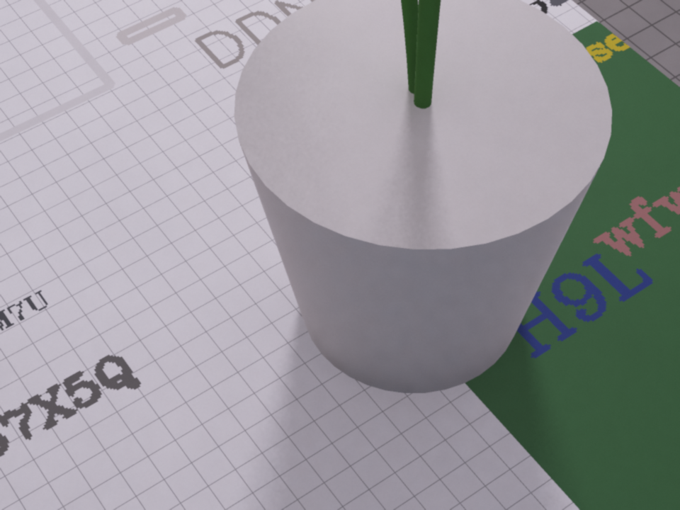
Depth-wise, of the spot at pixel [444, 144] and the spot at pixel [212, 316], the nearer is the spot at pixel [444, 144].
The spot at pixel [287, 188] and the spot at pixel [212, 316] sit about 86 mm from each other.
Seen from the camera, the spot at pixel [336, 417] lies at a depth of 337 mm.
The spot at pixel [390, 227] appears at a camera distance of 275 mm.
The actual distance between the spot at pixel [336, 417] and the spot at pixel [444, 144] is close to 87 mm.
